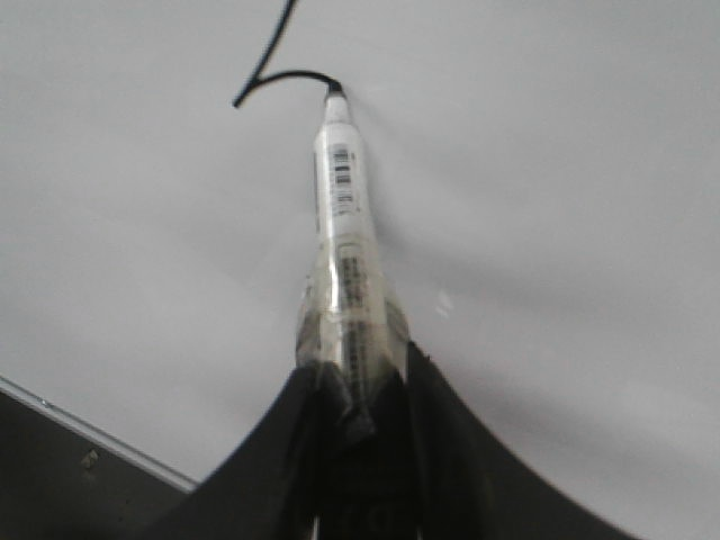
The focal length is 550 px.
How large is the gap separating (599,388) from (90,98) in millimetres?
223

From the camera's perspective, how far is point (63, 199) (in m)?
0.257

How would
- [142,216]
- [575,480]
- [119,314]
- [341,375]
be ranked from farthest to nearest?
[119,314], [142,216], [575,480], [341,375]

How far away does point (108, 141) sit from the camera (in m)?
0.232

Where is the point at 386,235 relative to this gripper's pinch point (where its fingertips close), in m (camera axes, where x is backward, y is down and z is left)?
(-0.092, -0.040, -0.008)

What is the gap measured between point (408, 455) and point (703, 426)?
15.6 centimetres

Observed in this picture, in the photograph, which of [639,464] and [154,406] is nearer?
[639,464]

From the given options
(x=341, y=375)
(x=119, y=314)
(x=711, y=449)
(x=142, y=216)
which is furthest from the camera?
(x=119, y=314)

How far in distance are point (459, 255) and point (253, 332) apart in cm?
10.3

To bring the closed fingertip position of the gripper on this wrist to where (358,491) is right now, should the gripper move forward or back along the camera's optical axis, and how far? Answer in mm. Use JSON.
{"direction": "back", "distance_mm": 30}

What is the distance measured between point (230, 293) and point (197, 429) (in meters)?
0.118

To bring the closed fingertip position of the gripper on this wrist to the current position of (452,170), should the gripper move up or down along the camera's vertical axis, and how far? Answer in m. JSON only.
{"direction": "up", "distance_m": 0.062}

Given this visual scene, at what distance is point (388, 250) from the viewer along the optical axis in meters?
0.210

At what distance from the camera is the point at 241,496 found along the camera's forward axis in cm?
7.1

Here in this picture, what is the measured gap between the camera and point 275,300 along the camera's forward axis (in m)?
0.233

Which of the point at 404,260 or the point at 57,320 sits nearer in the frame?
the point at 404,260

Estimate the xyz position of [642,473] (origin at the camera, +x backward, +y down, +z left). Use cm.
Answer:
(-20.0, 7.7, -10.3)

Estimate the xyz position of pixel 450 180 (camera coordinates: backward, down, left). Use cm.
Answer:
(-19.3, -2.7, -3.3)

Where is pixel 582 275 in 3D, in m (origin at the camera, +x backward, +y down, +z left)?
(-0.188, 0.006, -0.076)

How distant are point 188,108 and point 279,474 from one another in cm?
17.2

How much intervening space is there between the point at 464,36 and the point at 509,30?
0.014 meters

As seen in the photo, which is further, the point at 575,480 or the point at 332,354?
the point at 575,480

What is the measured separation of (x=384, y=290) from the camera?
0.190 meters

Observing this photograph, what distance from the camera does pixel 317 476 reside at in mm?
74

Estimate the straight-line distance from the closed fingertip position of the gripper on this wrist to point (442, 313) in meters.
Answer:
0.097

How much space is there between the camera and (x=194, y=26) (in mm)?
199

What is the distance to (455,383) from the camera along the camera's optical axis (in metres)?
0.213
